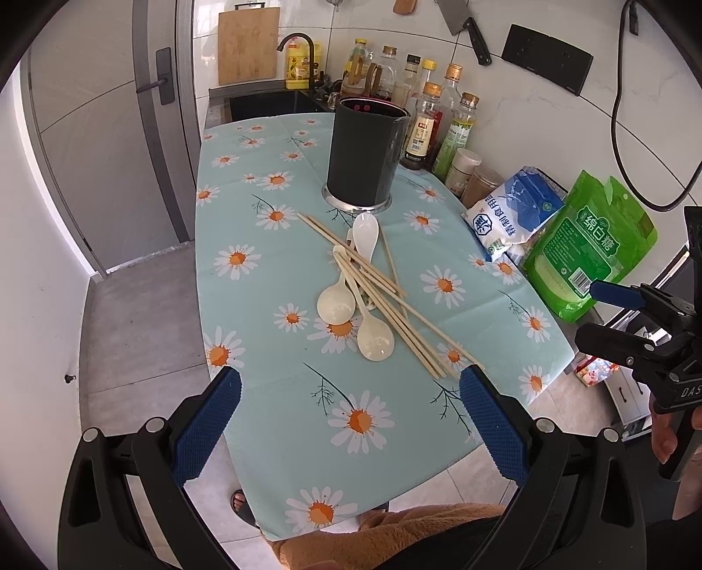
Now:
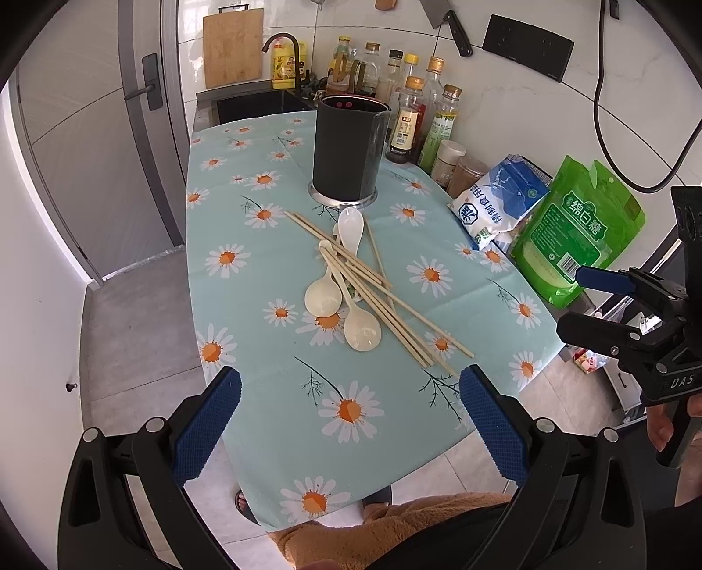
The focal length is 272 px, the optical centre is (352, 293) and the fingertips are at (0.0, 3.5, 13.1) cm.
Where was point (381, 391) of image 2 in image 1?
[392, 402]
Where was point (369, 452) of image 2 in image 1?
[378, 463]
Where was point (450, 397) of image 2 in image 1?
[460, 409]
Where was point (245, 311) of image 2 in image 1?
[255, 315]
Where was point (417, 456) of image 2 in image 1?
[425, 469]
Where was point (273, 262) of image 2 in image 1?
[285, 265]
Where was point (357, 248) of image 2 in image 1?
[372, 254]
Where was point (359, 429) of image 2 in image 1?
[369, 440]
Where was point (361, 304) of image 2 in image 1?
[374, 312]
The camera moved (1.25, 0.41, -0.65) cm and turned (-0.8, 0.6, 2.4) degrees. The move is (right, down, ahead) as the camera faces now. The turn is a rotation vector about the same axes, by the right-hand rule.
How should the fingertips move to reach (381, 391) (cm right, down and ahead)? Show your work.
In image 1: (392, 402)
Lens distortion: too large to triangulate
Depth by eye ≈ 26.3 cm
Right of the camera ≈ 2.9 cm
Down from the camera ≈ 10.0 cm
From the fingertips = (right, down, depth) - fingertips = (2.9, 10.0, 26.3) - (0.0, 3.5, 13.1) = (2.9, 6.5, 13.2) cm
Between the fingers? no
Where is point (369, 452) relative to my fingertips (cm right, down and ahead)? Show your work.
In image 1: (378, 463)
Lens distortion: too large to triangulate
Depth by eye ≈ 22.5 cm
Right of the camera ≈ 1.6 cm
Down from the camera ≈ 15.0 cm
From the fingertips = (right, down, depth) - fingertips = (1.6, 15.0, 22.5) - (0.0, 3.5, 13.1) = (1.6, 11.5, 9.4) cm
Between the fingers? no
